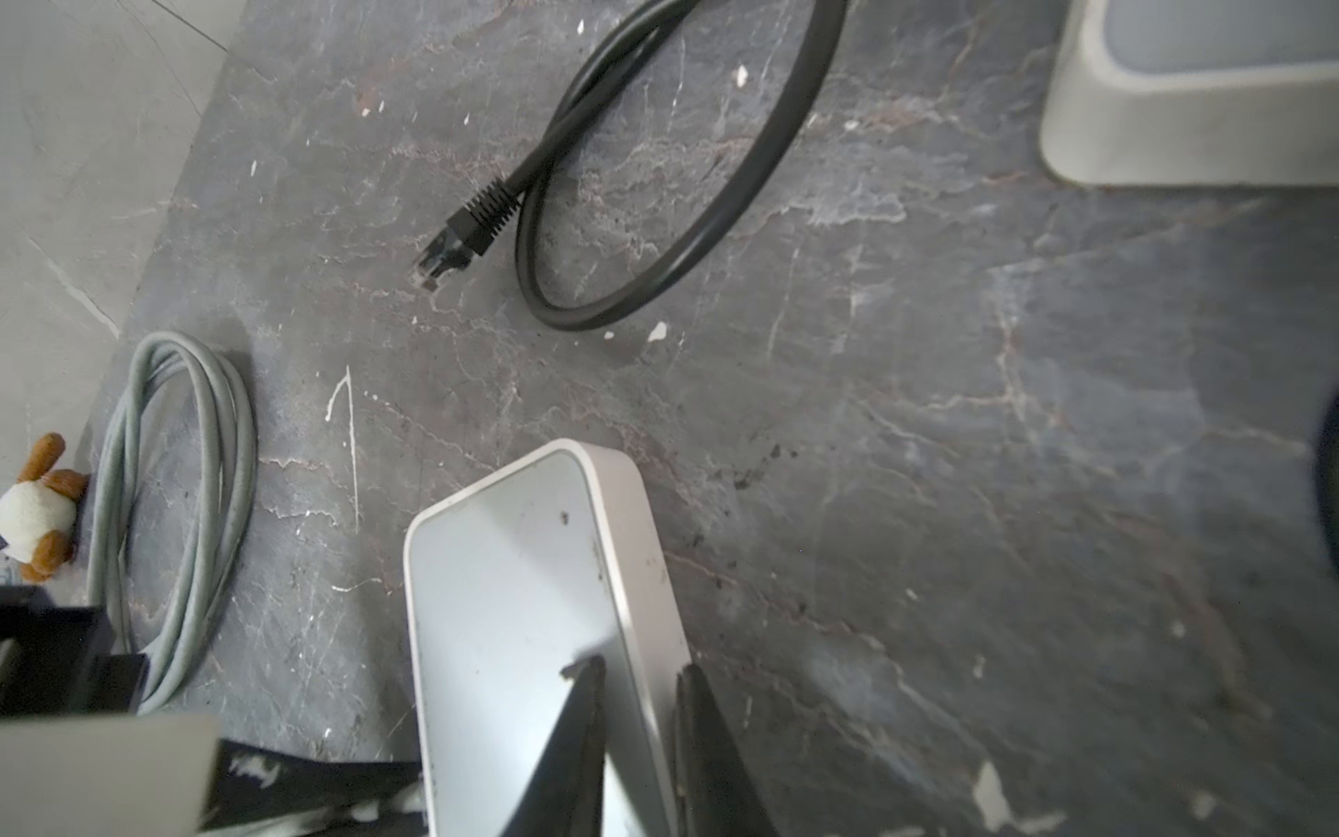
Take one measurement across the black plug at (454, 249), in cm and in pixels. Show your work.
Real span: about 4.1 cm
Opposite edges: (423, 288), (506, 187)
Span in the image = sqrt((506 - 423)^2 + (288 - 187)^2) = 131 px
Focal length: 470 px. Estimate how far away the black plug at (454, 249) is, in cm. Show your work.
Depth = focal length * real span / span in the image = 470 * 4.1 / 131 = 14.7 cm
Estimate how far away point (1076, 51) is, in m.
0.07
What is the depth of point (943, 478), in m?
0.09
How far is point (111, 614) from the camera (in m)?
0.29
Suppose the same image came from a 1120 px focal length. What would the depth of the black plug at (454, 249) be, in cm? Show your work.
Depth = focal length * real span / span in the image = 1120 * 4.1 / 131 = 35.1 cm
